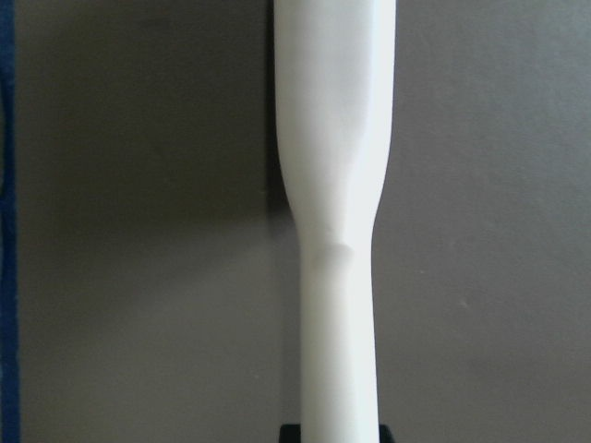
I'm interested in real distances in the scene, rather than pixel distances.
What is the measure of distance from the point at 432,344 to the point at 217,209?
0.12 metres

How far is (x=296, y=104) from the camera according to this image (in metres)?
0.13

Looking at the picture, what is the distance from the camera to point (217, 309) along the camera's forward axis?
20.9cm

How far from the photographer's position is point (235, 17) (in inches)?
7.64

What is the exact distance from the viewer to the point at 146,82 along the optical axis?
0.20m

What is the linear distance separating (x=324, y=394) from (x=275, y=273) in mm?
98

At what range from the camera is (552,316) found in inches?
8.08

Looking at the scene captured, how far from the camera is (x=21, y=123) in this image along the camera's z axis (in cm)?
20.1

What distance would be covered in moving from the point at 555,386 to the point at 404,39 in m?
0.18

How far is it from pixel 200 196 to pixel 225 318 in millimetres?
61

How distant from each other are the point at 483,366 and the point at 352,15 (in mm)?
173

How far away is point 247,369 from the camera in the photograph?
0.21 meters

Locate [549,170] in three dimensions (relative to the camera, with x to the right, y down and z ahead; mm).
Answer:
(118, -23, 198)

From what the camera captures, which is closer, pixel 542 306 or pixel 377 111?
pixel 377 111

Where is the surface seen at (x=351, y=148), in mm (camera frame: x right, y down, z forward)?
(16, -21, 123)

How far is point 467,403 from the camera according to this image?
21.1cm

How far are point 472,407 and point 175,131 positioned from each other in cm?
19.7

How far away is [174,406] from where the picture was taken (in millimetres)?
214

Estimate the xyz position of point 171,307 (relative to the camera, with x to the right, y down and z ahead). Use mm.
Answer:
(-61, 43, 209)

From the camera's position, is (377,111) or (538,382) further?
(538,382)
